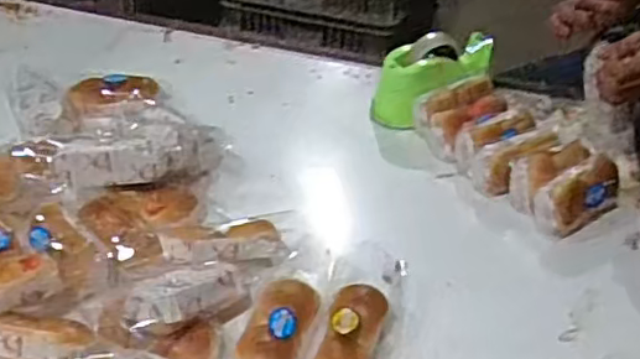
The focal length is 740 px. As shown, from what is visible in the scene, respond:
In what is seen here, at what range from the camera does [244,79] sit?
1.229 m

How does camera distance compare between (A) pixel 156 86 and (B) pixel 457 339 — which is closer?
(B) pixel 457 339

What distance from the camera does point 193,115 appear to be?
44.79 inches

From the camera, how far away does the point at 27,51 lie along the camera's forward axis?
48.07 inches

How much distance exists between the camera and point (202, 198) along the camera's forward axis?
980 millimetres

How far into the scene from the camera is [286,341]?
0.763m

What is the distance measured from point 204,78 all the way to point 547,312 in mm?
660

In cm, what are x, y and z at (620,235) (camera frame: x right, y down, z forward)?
(38.1, 7.3, 97.2)

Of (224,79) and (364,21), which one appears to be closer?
(224,79)

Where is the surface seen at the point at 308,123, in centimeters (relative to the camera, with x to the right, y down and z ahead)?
(-1.9, -8.8, 116.8)

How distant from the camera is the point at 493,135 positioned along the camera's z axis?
1.036 m

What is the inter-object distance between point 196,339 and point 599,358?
431 millimetres

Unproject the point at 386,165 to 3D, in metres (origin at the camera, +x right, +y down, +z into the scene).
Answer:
(0.096, -0.020, 1.085)

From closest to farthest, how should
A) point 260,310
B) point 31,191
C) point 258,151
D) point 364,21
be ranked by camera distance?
point 260,310
point 31,191
point 258,151
point 364,21

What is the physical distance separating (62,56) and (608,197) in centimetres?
87.5

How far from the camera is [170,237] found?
2.810 ft

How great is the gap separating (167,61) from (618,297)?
788 mm

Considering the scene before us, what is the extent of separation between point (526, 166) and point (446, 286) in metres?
0.209

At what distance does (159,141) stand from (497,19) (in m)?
1.450

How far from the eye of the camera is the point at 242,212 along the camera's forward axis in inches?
39.61

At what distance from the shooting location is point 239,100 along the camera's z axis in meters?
1.186

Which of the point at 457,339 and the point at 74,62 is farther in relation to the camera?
the point at 74,62

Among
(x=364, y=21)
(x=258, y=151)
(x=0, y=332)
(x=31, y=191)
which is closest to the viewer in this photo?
(x=0, y=332)
